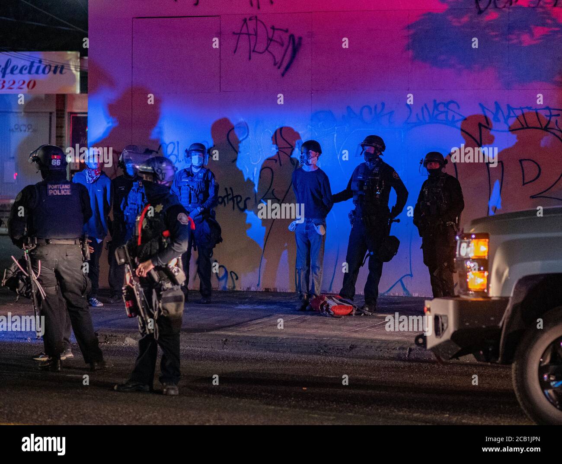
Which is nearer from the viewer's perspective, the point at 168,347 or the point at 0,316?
the point at 168,347

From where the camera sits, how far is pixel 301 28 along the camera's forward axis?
13.0 metres

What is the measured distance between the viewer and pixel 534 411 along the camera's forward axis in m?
5.61

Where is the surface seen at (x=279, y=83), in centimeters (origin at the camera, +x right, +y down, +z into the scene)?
(-3, -229, 1313)

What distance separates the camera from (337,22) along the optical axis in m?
12.9

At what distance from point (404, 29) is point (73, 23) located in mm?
11445

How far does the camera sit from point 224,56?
43.7 feet

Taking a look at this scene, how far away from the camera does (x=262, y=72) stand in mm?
13188

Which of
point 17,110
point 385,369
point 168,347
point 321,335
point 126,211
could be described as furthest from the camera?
point 17,110

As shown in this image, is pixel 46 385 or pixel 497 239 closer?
pixel 497 239

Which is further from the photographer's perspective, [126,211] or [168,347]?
[126,211]

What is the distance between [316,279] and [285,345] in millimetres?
2535

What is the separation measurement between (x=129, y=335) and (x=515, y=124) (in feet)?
21.3

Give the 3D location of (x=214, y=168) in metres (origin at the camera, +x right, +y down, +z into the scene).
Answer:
(-1.05, -1.01, 13.44)

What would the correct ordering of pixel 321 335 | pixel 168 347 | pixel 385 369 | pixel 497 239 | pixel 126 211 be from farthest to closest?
1. pixel 126 211
2. pixel 321 335
3. pixel 385 369
4. pixel 168 347
5. pixel 497 239

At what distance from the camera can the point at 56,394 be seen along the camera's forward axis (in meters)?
6.84

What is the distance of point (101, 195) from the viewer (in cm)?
1179

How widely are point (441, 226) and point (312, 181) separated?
72.1 inches

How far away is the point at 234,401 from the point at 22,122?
17550 millimetres

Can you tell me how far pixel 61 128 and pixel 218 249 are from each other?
33.7 ft

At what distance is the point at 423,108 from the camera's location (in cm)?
1269

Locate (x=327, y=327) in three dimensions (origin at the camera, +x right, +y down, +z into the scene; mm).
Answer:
(559, 1136, 10133)

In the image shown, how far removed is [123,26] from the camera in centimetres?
1362
